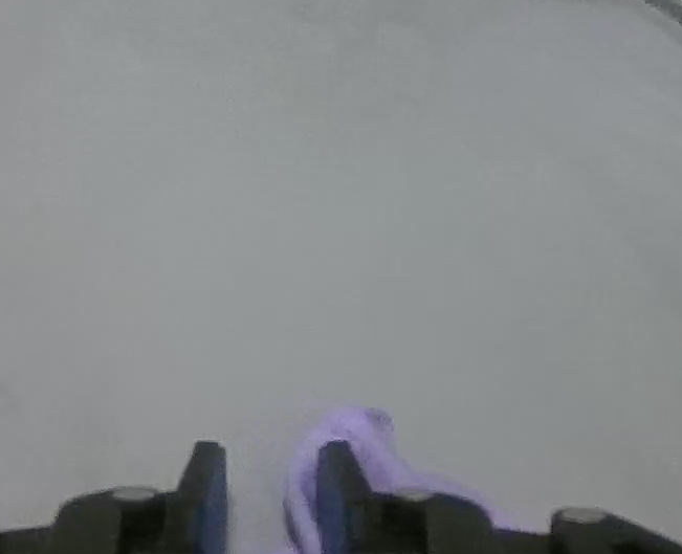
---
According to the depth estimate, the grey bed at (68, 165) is 217mm from the camera.
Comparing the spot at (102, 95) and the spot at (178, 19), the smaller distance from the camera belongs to the spot at (102, 95).
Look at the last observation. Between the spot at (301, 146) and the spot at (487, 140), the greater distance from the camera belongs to the spot at (487, 140).
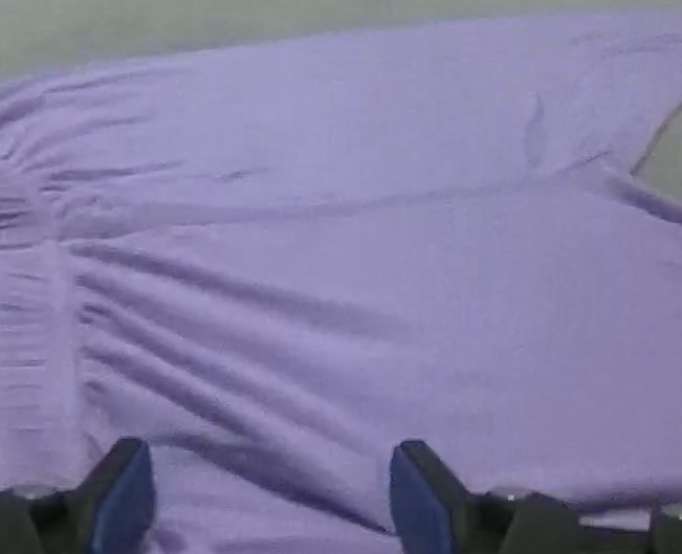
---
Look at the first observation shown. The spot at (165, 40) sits 287mm from the camera.
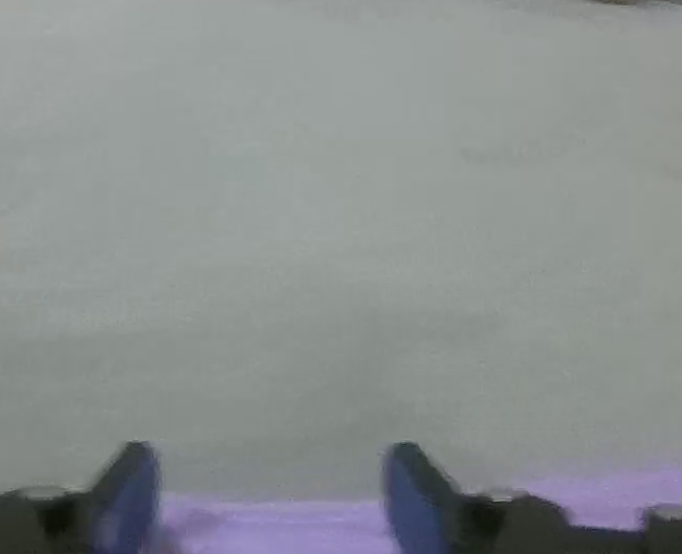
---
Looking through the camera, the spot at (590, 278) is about 304mm away.
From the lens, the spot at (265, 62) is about 510mm away.
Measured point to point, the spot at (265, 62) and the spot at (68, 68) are 131mm apart.
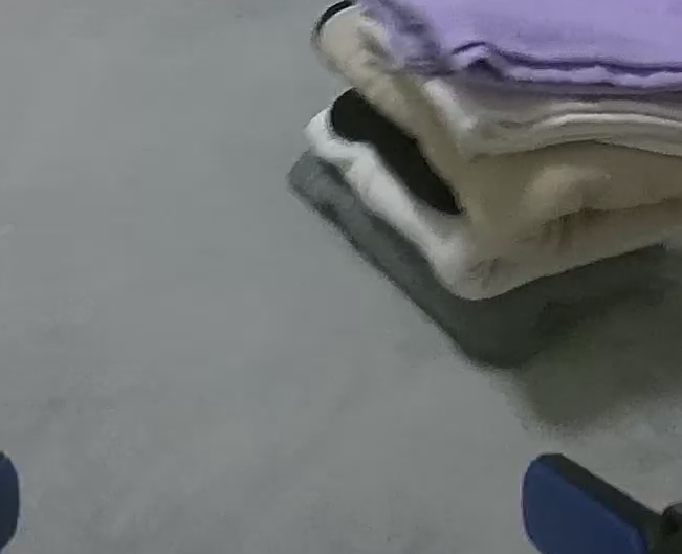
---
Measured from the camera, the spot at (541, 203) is 308mm away.
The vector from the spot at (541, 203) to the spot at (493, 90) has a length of 49mm.
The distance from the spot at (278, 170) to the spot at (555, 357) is 207mm.
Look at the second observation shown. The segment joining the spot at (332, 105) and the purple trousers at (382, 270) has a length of 128mm.
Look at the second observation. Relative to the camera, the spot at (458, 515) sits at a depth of 102mm.
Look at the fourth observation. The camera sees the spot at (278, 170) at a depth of 475mm.
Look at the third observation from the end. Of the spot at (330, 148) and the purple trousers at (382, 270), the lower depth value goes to the purple trousers at (382, 270).
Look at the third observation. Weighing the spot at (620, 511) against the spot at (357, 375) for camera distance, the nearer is the spot at (620, 511).
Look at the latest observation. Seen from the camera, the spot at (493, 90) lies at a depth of 295mm.
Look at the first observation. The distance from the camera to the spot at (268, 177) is 247mm.
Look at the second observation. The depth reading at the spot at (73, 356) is 179mm.
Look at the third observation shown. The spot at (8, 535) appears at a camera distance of 89mm.
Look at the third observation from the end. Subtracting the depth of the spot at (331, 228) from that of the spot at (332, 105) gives 87mm.
